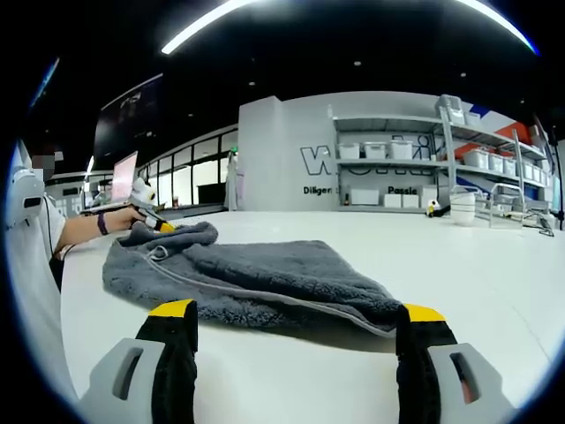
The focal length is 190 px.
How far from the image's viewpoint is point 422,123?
1.686 m

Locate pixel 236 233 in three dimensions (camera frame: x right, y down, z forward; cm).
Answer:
(-16.1, 3.3, 52.1)

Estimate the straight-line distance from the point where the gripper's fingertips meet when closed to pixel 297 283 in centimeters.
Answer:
4.2

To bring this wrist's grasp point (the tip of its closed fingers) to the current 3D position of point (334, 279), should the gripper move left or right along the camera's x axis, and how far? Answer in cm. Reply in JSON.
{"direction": "right", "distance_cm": 3.3}

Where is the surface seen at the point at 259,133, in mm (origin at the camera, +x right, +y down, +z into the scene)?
(-543, -1444, 2794)

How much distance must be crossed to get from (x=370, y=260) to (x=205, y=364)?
26.8 cm

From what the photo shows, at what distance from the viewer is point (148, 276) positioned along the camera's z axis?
0.190 metres

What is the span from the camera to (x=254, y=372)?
0.285ft

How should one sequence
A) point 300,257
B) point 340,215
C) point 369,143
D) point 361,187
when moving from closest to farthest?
point 300,257 → point 340,215 → point 369,143 → point 361,187

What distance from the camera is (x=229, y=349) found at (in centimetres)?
10.6

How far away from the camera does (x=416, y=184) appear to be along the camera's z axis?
2.233m

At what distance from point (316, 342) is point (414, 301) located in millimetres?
110

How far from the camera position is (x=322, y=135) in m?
2.635

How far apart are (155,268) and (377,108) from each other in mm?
3122

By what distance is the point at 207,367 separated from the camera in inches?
3.33

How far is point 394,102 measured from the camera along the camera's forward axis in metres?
2.147

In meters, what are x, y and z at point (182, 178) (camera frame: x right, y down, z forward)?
(-3.078, -1.209, 4.497)

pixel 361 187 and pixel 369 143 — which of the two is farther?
pixel 361 187

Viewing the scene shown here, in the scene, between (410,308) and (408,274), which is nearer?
(410,308)

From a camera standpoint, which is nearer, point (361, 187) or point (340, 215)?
point (340, 215)

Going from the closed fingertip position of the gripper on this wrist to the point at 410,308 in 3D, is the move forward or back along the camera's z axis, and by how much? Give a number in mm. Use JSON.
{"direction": "back", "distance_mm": 46}

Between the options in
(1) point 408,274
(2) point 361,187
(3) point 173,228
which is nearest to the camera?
(1) point 408,274

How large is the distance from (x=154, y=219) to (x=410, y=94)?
3430 millimetres

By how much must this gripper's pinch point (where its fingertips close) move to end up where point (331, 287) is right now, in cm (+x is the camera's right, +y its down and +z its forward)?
(2.4, 0.4, 3.2)

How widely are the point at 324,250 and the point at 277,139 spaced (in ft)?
9.203

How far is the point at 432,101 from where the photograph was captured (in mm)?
1888
